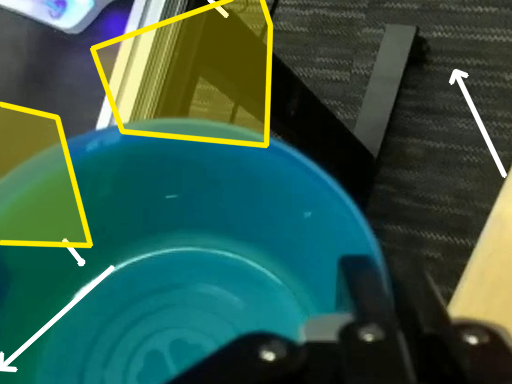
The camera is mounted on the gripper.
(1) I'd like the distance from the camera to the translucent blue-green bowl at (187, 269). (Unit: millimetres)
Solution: 209 mm
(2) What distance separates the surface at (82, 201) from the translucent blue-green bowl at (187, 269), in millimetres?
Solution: 37 mm
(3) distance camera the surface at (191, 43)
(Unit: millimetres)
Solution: 486 mm
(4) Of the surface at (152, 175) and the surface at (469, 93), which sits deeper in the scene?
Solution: the surface at (469, 93)
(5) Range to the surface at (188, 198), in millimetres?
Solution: 203 mm
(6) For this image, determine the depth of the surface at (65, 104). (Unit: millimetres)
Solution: 503 mm
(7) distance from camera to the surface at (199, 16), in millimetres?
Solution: 489 mm
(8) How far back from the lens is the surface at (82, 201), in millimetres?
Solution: 199 mm
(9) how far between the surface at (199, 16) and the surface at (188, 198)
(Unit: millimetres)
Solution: 313 mm
